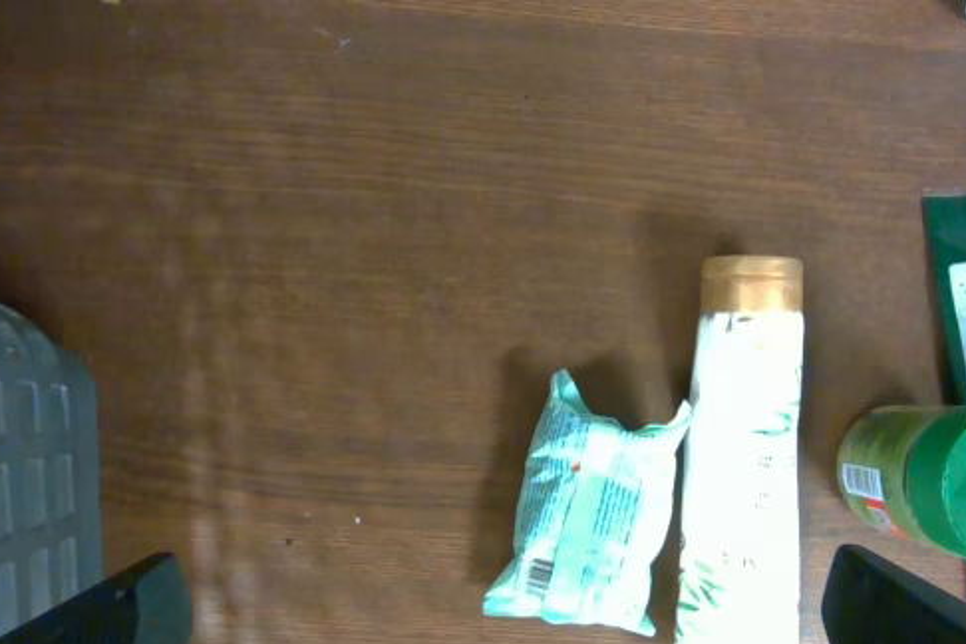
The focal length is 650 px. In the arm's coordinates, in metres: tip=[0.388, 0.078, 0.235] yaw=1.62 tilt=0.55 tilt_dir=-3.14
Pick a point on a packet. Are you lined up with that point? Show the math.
Packet: pixel (595, 503)
Going straight down, the gripper lands at: (496, 467)
Offset right in the image ≈ 0.047 m
Offset up in the image ≈ -0.014 m
Image right, in the arm's axes = (cos(yaw), sin(yaw)) = (cos(1.62), sin(1.62)) = (-0.049, 0.999)
Image up, in the arm's axes = (-sin(yaw), cos(yaw)) = (-0.999, -0.049)
Move = offset right × image right + offset up × image up = 0.047 × (-0.049, 0.999) + (-0.014) × (-0.999, -0.049) = (0.012, 0.048) m
Target = tip + move = (0.388, 0.078) + (0.012, 0.048) = (0.400, 0.126) m
Length of the move = √(0.012² + 0.048²) = 0.049 m
Lined up (within 0.02 m)? 0.049 ≥ 0.02, so no
